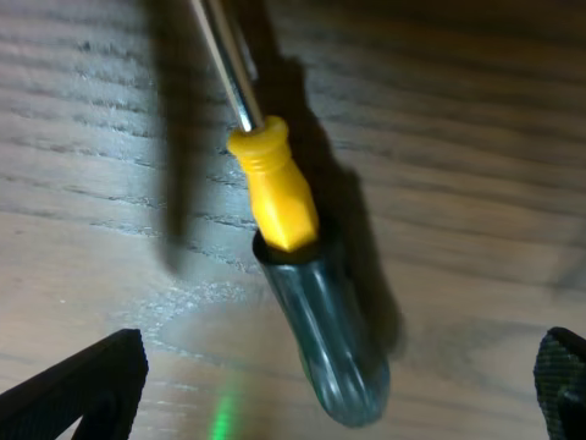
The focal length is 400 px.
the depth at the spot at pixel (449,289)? 0.102 m
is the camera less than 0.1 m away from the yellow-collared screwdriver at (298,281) yes
